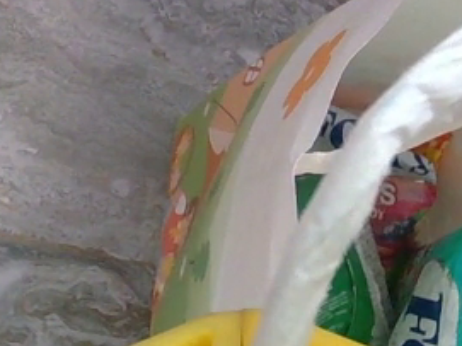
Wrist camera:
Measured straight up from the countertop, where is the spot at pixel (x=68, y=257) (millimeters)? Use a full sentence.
Measured up from the countertop, the spot at pixel (x=68, y=257) is at 0 mm.
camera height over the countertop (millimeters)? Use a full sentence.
The camera is 374 mm above the countertop.
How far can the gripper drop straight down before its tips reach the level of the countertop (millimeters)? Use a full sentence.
The fingertips are 280 mm off the countertop.
